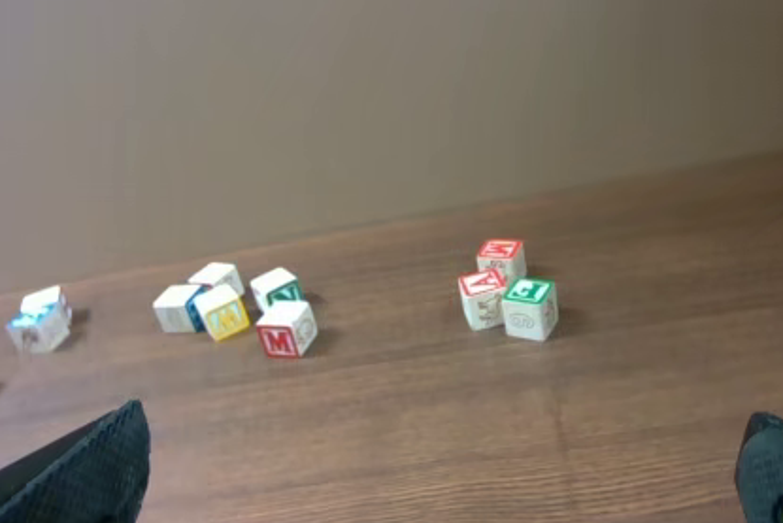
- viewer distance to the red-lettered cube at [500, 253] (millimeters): 480
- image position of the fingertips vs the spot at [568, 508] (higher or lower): higher
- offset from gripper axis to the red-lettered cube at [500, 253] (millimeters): right: 43, down: 153
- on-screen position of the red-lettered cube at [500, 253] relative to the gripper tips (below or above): above
